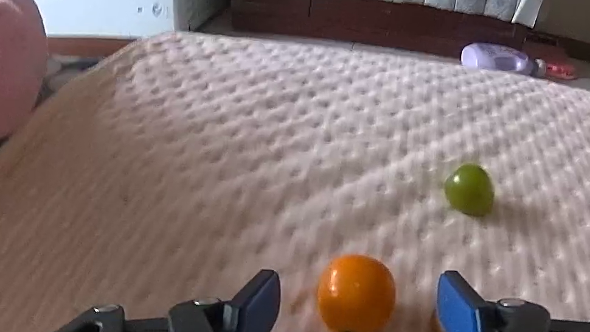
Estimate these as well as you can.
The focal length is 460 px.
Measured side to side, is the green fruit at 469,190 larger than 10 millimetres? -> Yes
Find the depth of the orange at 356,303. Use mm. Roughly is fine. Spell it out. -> One hundred sixty-eight millimetres
